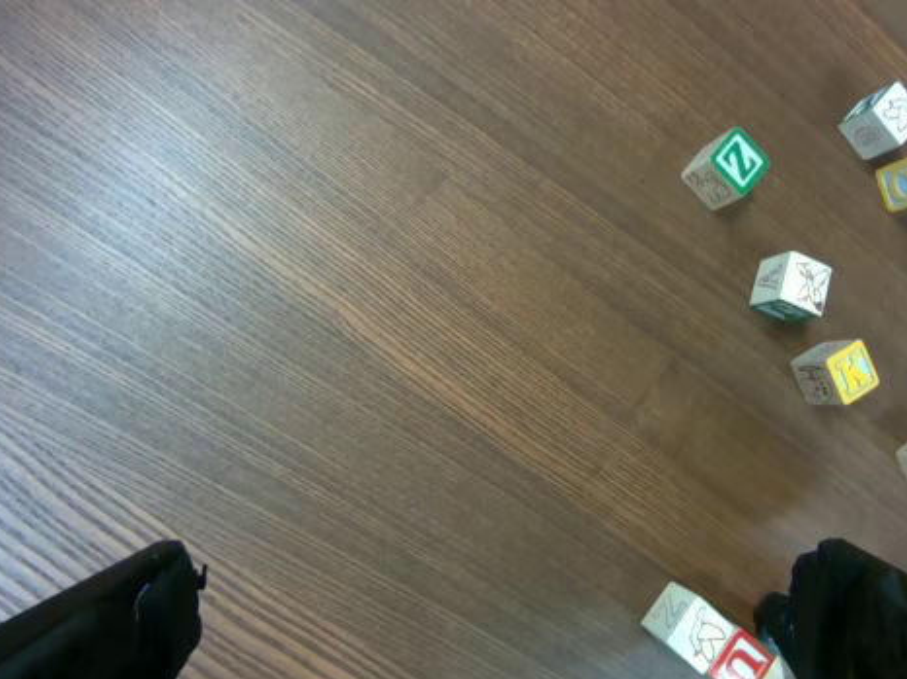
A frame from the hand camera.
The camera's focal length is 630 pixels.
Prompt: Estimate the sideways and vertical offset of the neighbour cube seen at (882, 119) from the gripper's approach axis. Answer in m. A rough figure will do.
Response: 0.23 meters to the right, then 0.03 meters up

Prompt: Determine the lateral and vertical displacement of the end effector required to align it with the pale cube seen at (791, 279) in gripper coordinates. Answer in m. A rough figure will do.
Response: 0.16 meters to the right, then 0.05 meters down

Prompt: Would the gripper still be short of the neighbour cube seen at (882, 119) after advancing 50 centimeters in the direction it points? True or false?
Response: False

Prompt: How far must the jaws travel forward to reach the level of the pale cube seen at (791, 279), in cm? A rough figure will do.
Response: 27 centimeters

